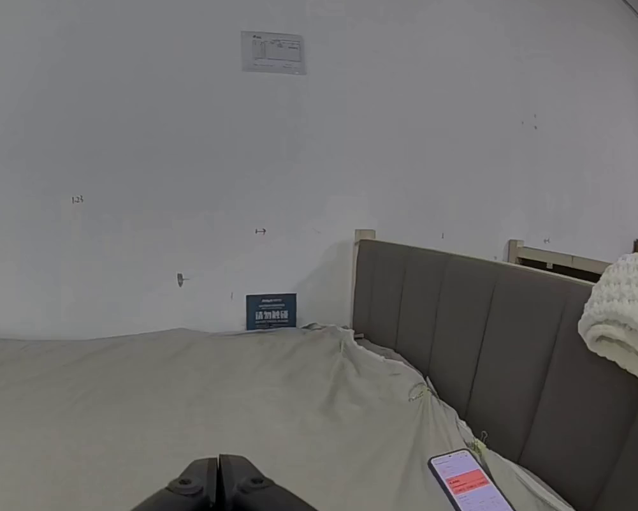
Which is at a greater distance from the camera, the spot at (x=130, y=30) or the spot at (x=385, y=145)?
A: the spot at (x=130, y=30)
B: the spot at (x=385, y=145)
B
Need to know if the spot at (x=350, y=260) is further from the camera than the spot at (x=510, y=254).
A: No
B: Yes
A
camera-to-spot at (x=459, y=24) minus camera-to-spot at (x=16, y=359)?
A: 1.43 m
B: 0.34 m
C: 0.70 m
C
